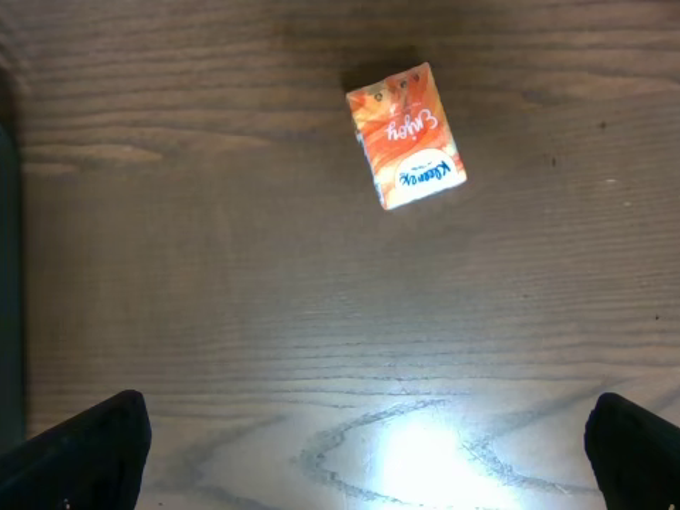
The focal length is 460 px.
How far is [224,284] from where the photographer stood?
0.316 meters

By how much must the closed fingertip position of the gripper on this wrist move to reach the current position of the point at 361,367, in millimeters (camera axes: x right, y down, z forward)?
(11, 41, 211)

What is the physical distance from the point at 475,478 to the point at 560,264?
0.152 metres

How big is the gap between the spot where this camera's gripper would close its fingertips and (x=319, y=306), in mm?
215

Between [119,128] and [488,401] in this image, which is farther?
[119,128]

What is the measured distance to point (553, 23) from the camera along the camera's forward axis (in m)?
0.288

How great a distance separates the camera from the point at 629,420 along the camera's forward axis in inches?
3.07

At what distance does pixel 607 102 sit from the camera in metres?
0.285

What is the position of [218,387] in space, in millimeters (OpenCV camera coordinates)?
(-82, 90, 318)

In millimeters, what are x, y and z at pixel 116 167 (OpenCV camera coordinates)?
(-153, -60, 324)

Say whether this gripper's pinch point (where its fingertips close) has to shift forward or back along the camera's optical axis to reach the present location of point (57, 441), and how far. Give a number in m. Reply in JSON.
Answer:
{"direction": "back", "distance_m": 0.018}

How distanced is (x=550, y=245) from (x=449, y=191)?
0.074m

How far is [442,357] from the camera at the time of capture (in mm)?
300

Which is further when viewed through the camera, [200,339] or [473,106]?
[200,339]

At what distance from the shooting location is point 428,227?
300 mm

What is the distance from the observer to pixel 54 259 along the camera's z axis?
33.0 cm

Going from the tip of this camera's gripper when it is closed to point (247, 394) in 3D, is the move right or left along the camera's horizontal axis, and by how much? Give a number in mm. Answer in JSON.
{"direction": "left", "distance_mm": 67}

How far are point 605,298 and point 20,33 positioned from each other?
43.5 cm

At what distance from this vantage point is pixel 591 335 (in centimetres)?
28.8

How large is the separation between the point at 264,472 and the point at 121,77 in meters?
0.288

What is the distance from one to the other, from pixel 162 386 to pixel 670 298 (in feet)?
1.125

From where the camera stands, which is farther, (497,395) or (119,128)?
(119,128)

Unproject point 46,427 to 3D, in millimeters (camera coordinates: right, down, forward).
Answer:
(-207, 122, 333)

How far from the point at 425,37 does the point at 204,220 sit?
0.190 m

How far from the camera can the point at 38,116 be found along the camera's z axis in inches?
12.96
